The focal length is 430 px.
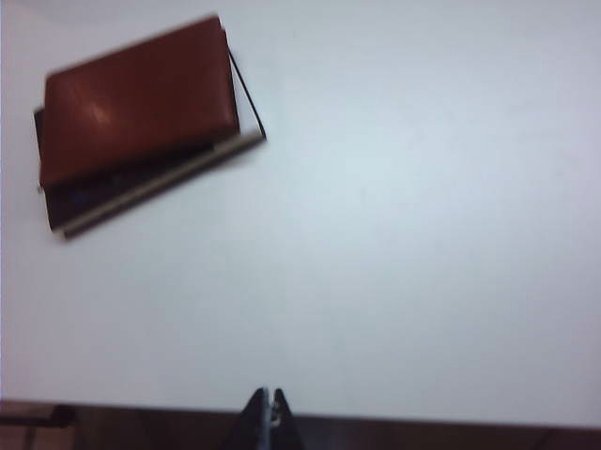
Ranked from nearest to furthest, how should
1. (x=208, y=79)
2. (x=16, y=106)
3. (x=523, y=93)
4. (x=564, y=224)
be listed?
(x=564, y=224) < (x=523, y=93) < (x=208, y=79) < (x=16, y=106)

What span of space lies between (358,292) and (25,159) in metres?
0.440

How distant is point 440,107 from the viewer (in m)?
0.403

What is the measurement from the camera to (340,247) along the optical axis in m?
0.382

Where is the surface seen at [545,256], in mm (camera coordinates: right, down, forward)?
(187, 26, 336)

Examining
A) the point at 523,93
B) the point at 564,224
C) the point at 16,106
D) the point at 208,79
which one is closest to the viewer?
the point at 564,224

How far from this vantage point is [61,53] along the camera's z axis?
0.573 m

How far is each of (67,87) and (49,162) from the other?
0.302 feet

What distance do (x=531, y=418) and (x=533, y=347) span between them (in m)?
0.049

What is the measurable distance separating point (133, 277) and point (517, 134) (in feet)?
1.259

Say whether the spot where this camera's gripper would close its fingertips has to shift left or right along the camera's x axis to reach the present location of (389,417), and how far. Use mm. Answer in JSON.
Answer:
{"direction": "right", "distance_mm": 72}

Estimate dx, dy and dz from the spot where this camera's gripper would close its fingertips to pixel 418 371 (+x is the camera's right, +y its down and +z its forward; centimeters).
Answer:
(9.6, 7.8, 23.6)

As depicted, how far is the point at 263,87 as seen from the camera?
466mm

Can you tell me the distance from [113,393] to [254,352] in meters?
0.139

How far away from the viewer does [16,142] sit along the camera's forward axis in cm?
53.9

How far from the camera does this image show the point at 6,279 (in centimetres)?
46.8

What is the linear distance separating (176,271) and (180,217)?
0.183 ft

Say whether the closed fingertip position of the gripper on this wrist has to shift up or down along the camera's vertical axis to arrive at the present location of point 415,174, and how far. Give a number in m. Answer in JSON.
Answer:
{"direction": "up", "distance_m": 0.082}

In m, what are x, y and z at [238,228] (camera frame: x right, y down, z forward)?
(-0.066, 0.004, 0.415)

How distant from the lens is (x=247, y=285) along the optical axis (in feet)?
1.289

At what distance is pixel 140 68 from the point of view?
1.506 ft

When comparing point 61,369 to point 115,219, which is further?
point 115,219

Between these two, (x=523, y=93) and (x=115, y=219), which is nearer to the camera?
(x=523, y=93)

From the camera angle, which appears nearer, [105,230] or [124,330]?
[124,330]

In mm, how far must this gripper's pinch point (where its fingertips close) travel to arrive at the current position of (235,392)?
291

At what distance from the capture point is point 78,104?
0.466 m

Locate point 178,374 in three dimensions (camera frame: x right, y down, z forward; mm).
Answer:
(-113, 134, 381)
